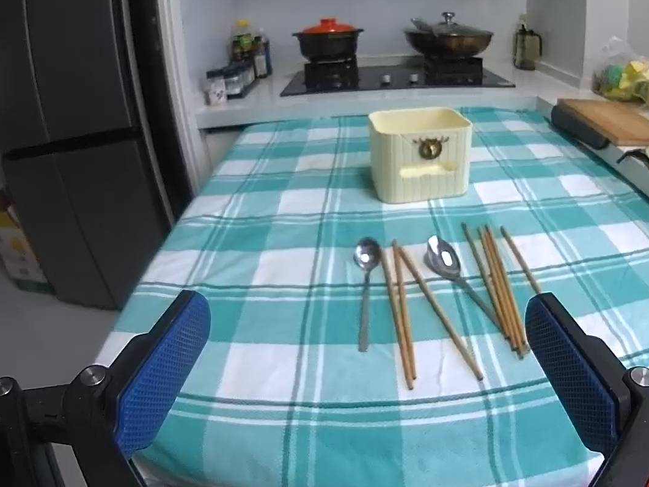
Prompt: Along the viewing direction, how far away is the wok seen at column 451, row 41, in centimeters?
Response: 112 cm

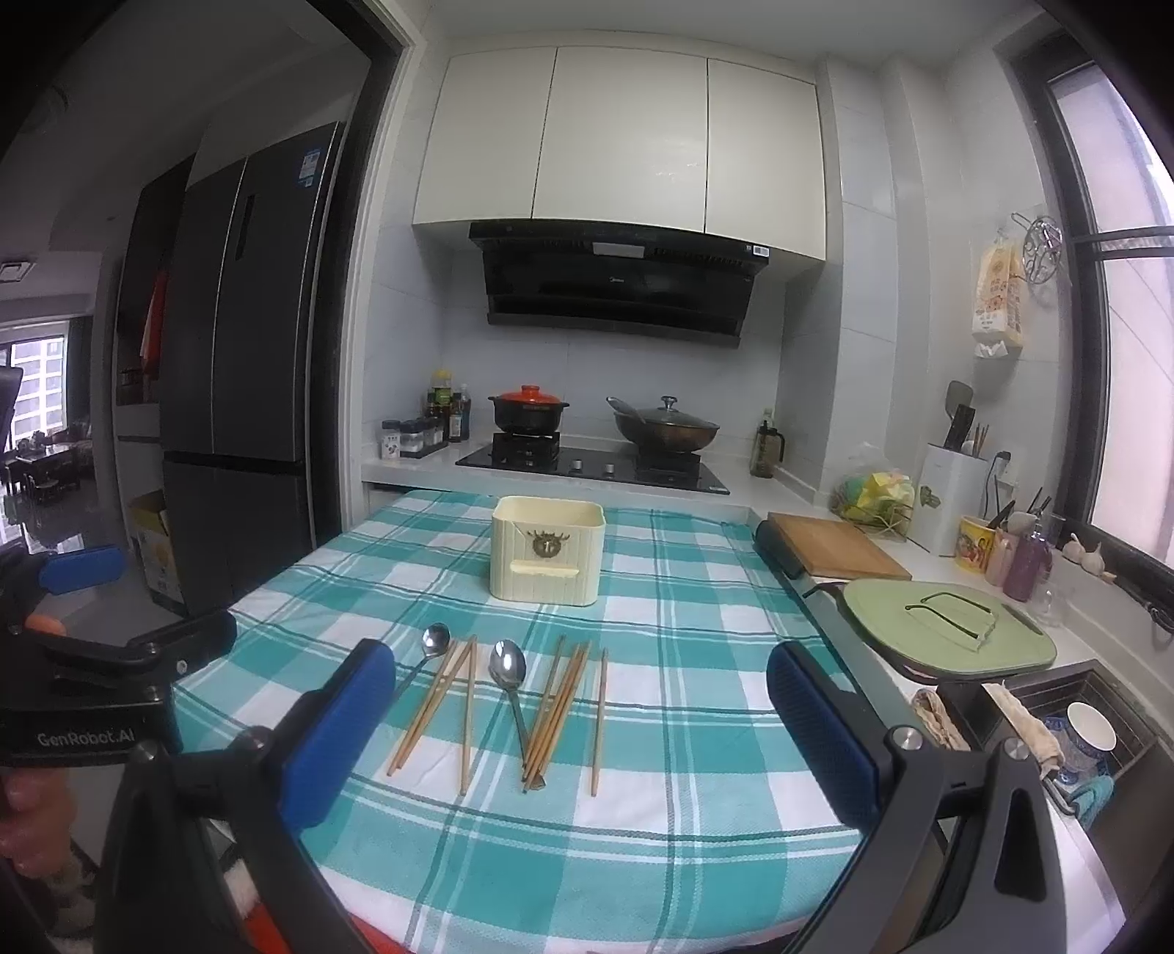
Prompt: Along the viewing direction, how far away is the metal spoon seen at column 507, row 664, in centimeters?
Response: 46 cm

